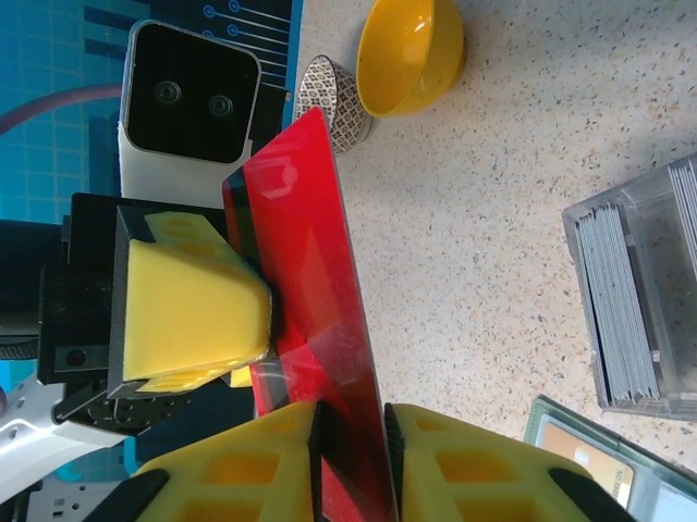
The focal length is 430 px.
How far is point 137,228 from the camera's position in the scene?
10.7cm

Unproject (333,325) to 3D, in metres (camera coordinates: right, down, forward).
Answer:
(-0.003, 0.011, 0.080)

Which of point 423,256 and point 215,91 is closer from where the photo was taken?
point 215,91

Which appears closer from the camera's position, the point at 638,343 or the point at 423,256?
the point at 638,343

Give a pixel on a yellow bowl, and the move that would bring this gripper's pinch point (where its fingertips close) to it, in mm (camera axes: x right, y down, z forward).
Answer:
[408,54], offset (51, -224, 288)

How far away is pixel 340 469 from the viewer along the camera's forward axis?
0.087m

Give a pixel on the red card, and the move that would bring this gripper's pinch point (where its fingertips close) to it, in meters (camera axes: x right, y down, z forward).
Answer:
(310, 249), offset (-0.009, -0.038, -0.010)

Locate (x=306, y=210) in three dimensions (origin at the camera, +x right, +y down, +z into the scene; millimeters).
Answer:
(-8, -11, 82)

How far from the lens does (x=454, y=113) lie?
363 mm

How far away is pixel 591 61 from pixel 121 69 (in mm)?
660

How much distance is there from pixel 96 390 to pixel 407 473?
0.249 meters

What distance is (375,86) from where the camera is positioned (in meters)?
0.386

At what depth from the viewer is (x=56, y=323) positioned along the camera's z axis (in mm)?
144

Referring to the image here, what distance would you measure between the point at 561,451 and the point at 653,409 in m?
0.104

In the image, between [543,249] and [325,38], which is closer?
[543,249]

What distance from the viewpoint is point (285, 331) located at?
9.7 centimetres

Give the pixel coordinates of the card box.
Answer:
[637, 294]

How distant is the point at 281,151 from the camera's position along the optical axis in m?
0.086

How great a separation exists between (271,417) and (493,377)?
0.277 metres

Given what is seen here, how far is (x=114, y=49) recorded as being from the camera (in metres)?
0.640
